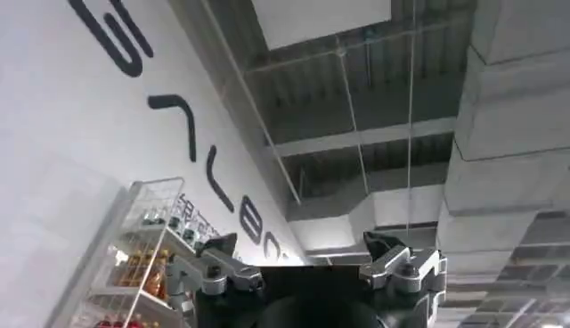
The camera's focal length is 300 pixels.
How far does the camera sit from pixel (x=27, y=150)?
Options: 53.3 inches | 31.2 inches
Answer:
31.2 inches
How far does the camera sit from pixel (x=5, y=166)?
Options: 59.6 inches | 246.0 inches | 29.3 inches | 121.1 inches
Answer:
29.3 inches
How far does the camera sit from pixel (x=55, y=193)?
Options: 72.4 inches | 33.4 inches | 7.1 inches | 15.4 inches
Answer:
33.4 inches
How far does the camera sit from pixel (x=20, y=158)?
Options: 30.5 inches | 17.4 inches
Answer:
30.5 inches
